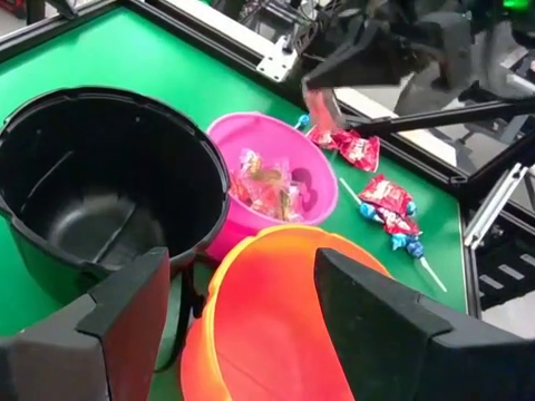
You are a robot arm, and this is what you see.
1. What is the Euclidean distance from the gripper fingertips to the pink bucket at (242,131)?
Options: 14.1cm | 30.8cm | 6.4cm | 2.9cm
30.8cm
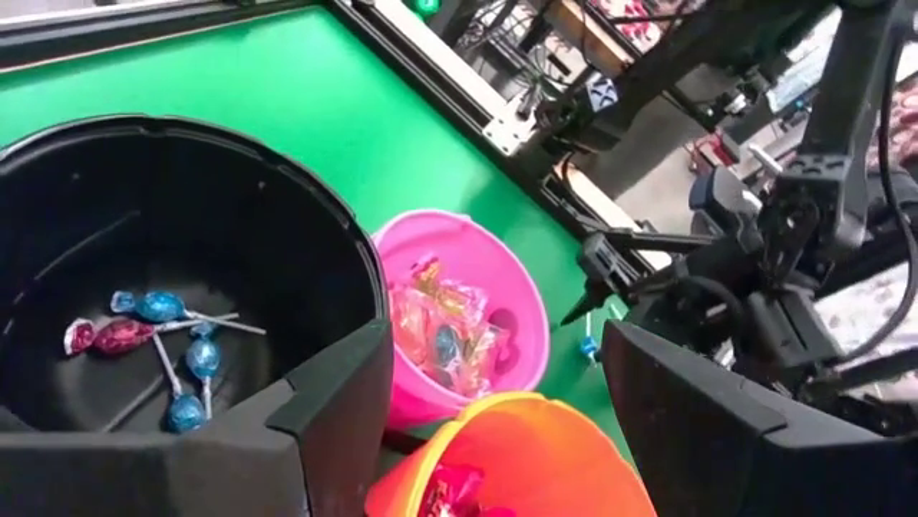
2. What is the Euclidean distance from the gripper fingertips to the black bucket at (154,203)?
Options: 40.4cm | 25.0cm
25.0cm
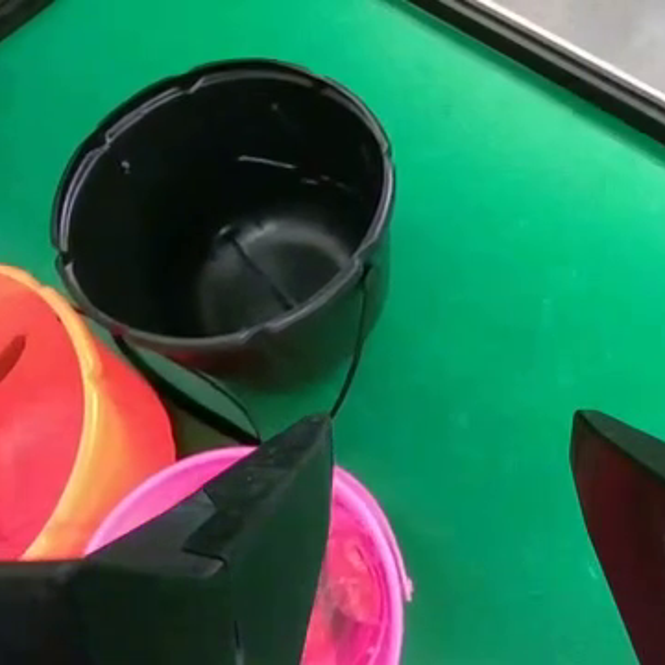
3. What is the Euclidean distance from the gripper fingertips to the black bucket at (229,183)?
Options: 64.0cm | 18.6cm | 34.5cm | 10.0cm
34.5cm
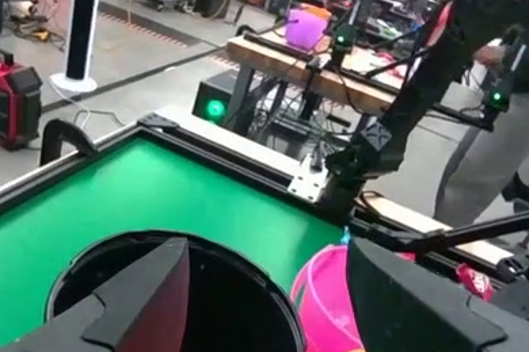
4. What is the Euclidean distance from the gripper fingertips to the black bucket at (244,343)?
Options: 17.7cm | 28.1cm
28.1cm
